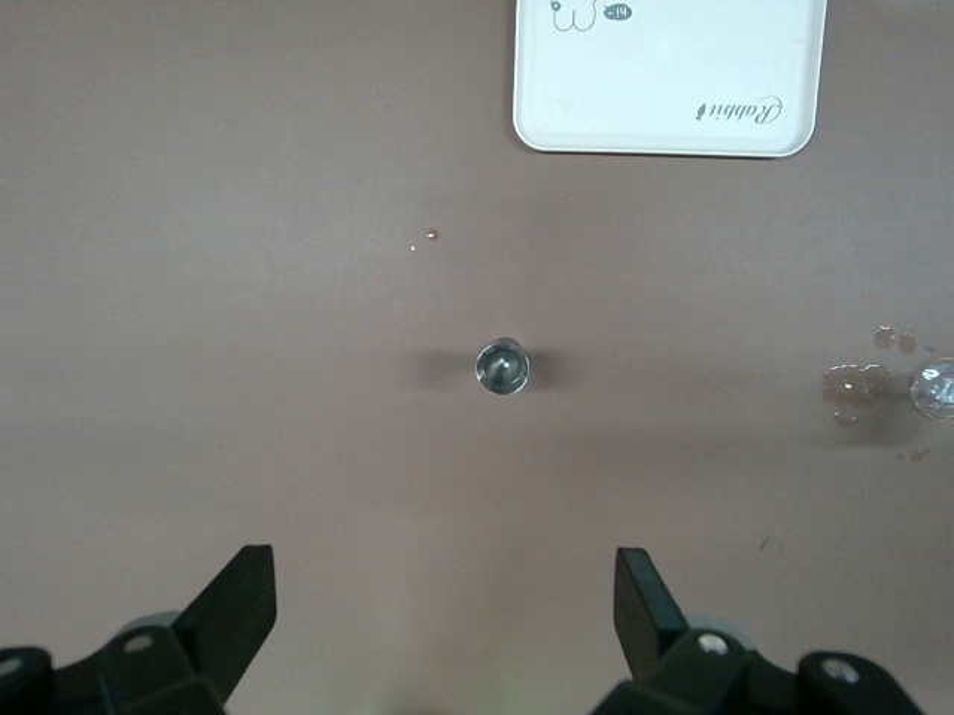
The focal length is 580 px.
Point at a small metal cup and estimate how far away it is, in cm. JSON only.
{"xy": [501, 361], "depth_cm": 51.9}
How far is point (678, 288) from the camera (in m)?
0.618
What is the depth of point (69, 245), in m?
0.625
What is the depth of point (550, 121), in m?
0.596
